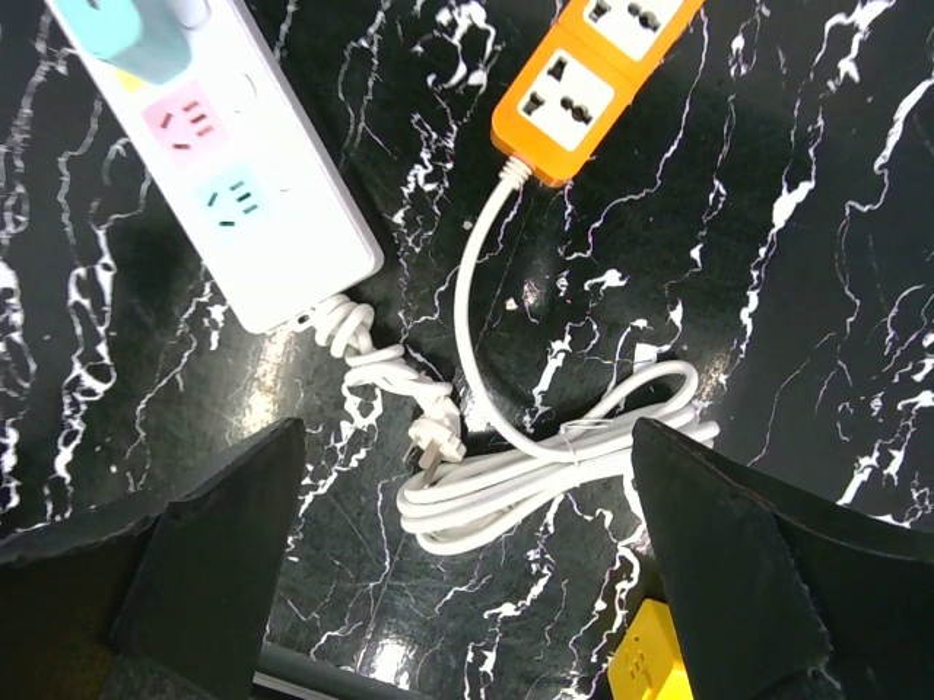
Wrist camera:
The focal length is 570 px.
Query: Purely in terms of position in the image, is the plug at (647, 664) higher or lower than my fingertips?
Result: In the image, the plug at (647, 664) appears lower than the fingertips.
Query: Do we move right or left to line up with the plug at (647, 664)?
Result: Right, as far as I can tell.
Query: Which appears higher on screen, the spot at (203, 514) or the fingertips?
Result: In the image, the fingertips appear higher than the spot at (203, 514).
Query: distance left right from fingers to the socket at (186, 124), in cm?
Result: Looks like 13.5 cm to the left.
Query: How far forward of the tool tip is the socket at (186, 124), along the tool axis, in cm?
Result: 17.9 cm forward.
